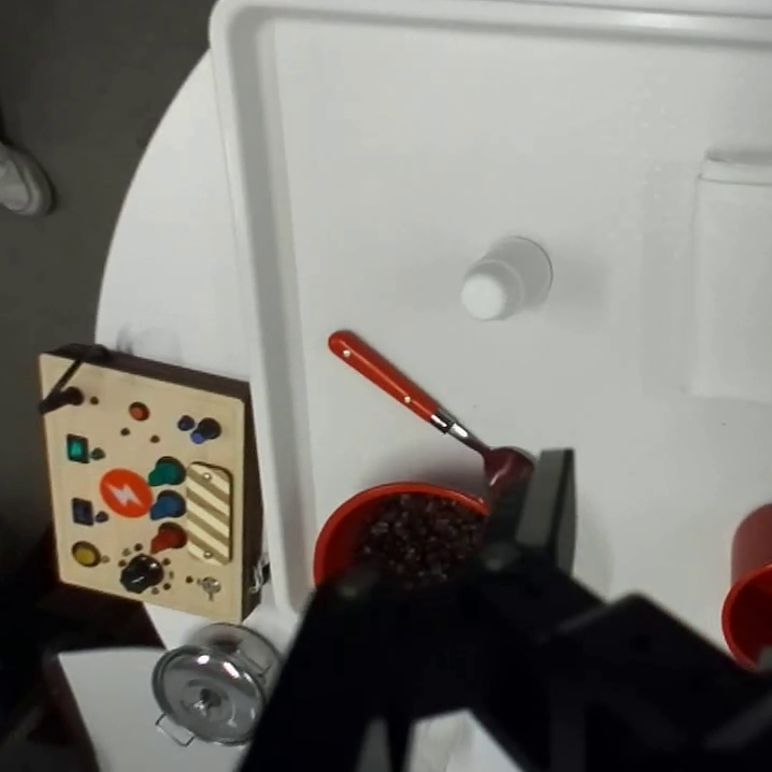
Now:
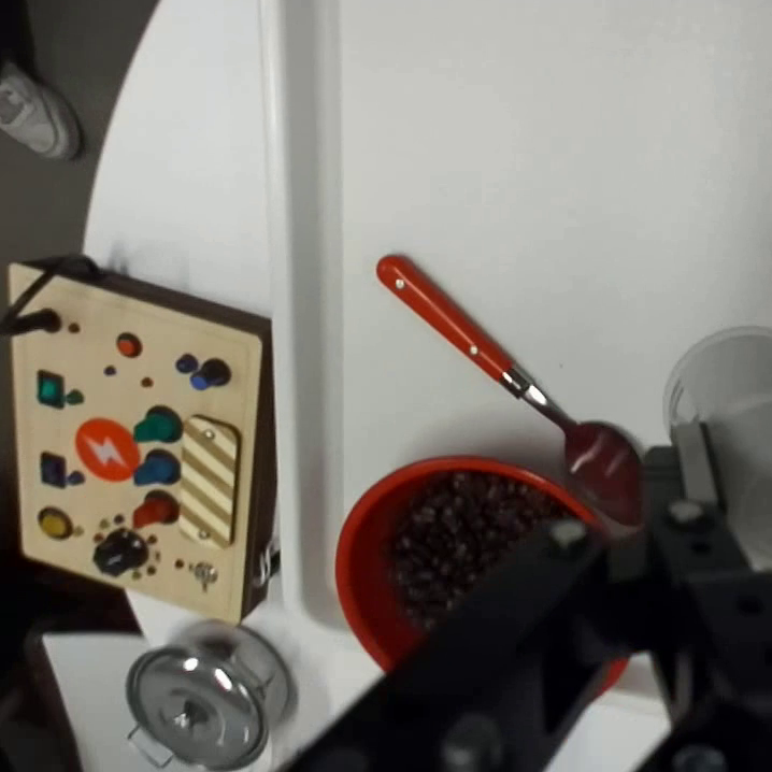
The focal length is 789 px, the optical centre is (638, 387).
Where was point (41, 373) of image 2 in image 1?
[69, 437]
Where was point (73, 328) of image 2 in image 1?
[93, 401]
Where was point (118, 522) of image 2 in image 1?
[138, 549]
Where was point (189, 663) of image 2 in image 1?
[202, 659]
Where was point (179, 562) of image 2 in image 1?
[189, 578]
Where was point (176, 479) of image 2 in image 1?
[183, 512]
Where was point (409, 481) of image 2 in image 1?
[365, 503]
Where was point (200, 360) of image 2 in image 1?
[196, 420]
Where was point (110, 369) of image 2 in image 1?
[125, 430]
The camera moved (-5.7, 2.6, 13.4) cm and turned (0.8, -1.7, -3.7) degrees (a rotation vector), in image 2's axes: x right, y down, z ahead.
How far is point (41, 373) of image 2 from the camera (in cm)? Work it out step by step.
Same point in image 1: (69, 437)
Lens distortion: small
With the camera's turn undone = (69, 437) rotated by (-0.8, 1.7, 3.7) degrees = (101, 412)
Disparity in x = 101 - 41 = 60 px
Pixels from centre = 101 - 638 = -537 px
Depth = (focal length × move right - pixels from centre × move ahead) / disparity = (789 × (-5.7) - (-537) × 13.4) / 60 = (-4497.3 - (-7195.8)) / 60 = 2698.5 / 60 = 45.0 cm
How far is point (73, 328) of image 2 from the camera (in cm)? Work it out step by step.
Same point in image 1: (93, 401)
Lens distortion: small
With the camera's turn undone = (93, 401) rotated by (-0.8, 1.7, 3.7) degrees = (127, 378)
Disparity in x = 127 - 73 = 54 px
Pixels from centre = 127 - 638 = -511 px
Depth = (focal length × move right - pixels from centre × move ahead) / disparity = (789 × (-5.7) - (-511) × 13.4) / 54 = (-4497.3 - (-6847.4)) / 54 = 2350.1 / 54 = 43.5 cm
